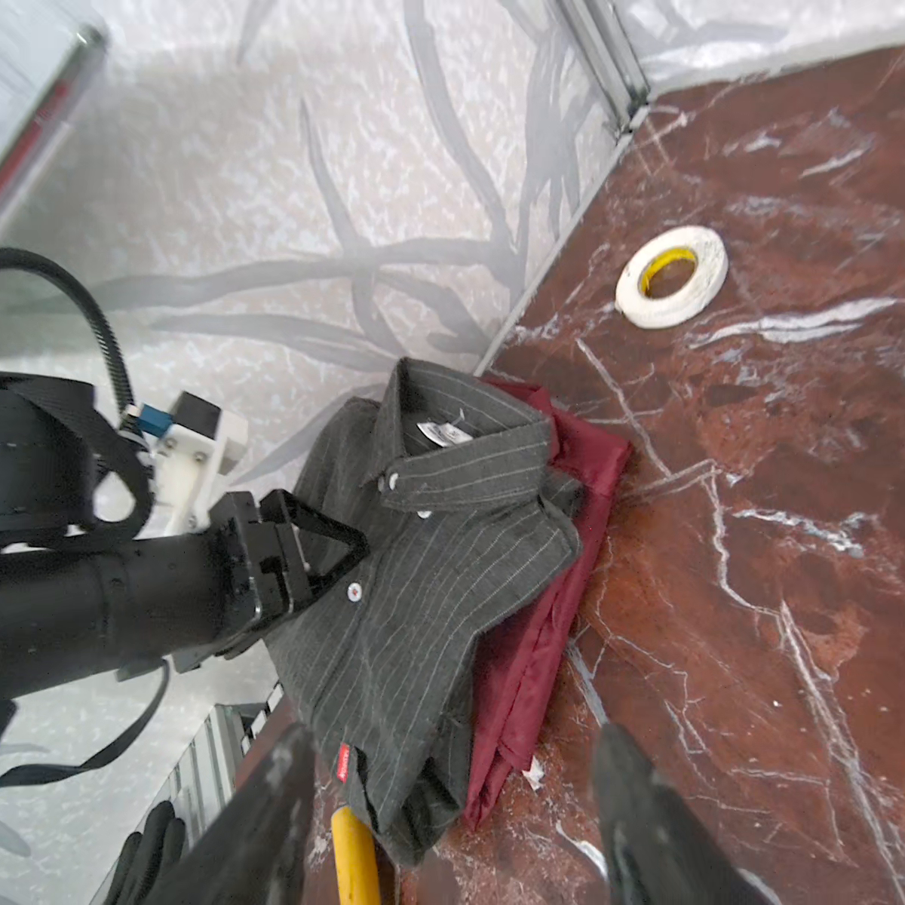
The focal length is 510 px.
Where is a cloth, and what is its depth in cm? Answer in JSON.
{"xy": [473, 541], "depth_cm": 28.1}
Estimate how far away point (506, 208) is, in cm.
51.4
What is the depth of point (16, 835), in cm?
48.4
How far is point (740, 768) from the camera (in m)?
0.23
